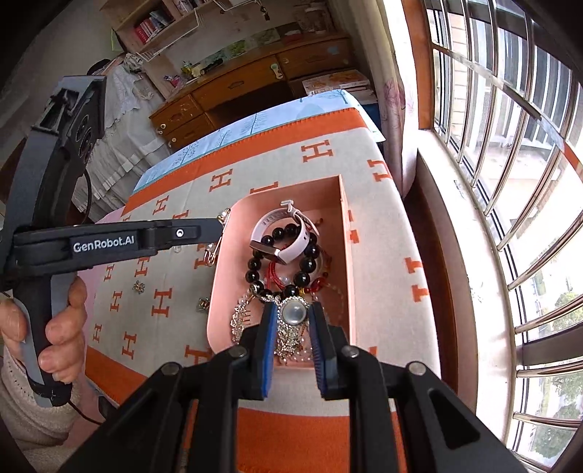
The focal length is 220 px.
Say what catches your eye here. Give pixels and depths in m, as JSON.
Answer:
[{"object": "round brooch", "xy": [293, 313], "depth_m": 0.134}]

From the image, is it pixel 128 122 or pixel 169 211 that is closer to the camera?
pixel 169 211

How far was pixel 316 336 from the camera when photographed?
0.302ft

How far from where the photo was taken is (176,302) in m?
0.28

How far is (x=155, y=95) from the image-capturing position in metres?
1.04

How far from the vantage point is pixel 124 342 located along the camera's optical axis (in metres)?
0.28

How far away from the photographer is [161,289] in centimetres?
30.2

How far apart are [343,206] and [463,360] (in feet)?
2.10

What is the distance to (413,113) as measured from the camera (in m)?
0.55

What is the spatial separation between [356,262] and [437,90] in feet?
2.80

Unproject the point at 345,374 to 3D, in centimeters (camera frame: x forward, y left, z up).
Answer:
(7.3, -2.0, -4.7)

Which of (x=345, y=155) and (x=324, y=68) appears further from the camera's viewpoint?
(x=324, y=68)

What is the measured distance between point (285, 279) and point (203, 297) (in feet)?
0.39

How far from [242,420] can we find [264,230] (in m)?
0.21

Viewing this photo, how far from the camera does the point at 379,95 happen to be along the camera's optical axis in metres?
0.58

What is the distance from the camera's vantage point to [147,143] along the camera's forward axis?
1.10 m

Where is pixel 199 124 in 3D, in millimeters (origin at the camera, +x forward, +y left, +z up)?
(1080, 548, 742)

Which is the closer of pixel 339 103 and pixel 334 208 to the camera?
pixel 334 208
